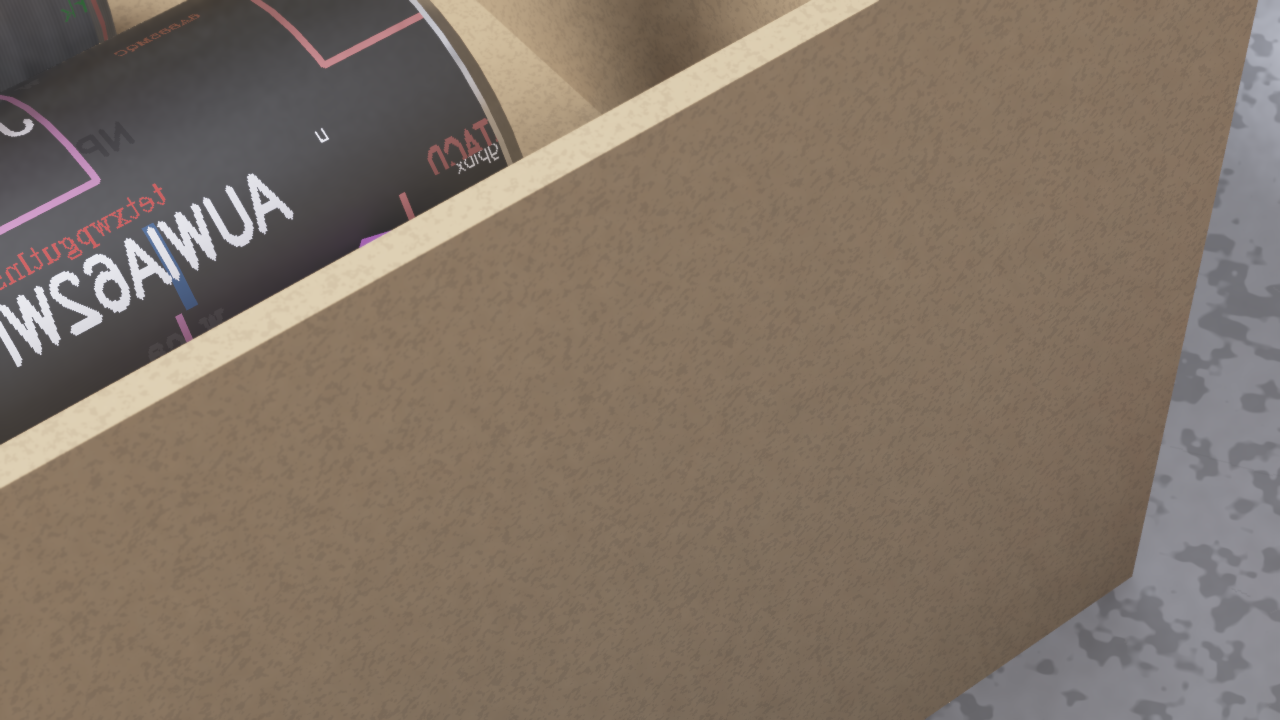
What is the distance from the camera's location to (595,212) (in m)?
0.341

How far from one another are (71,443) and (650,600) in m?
0.117

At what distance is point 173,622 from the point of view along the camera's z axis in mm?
337

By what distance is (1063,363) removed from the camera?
44.2 centimetres

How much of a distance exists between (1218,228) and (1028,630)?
0.343ft

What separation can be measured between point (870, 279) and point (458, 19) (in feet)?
0.718

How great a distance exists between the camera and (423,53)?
483 mm

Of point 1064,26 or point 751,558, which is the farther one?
point 751,558

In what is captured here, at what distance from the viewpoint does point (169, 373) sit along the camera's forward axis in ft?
1.028

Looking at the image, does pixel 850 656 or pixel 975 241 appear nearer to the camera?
pixel 975 241

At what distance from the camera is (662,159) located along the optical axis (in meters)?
0.343

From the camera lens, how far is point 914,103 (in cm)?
37.0

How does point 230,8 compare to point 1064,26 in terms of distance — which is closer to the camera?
point 1064,26

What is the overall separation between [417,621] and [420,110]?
13.1 centimetres

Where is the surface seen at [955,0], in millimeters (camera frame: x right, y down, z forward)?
(37, -43, 362)

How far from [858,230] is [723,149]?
0.120 feet

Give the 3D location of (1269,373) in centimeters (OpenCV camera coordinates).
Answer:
(11.1, 0.2, 53.8)

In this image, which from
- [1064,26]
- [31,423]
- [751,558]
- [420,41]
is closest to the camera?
[1064,26]

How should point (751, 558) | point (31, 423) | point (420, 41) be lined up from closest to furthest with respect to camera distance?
point (751, 558)
point (31, 423)
point (420, 41)

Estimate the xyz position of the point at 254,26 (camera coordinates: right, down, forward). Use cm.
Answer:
(-6.1, -5.3, 48.3)

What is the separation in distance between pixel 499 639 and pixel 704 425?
0.038m

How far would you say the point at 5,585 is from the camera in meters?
0.314

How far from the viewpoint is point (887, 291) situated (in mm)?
395
